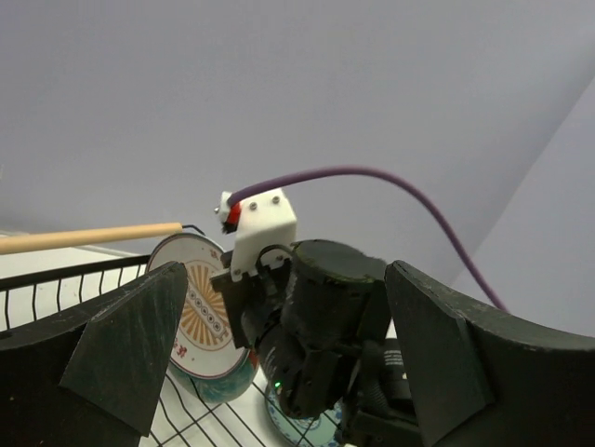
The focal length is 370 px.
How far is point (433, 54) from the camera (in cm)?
73.5
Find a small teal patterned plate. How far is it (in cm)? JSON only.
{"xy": [321, 432], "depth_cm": 55.4}
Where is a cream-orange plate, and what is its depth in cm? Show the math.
Pixel: (205, 353)
Edge pixels: (178, 234), (213, 378)
Size in the image = √((213 − 178)² + (378 − 234)²) = 148 px
Real size ≈ 19.1 cm
Depth = focal length × real size ÷ size in the image = 370 × 19.1 ÷ 148 = 47.8 cm
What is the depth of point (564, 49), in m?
0.809
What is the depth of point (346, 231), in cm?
90.3
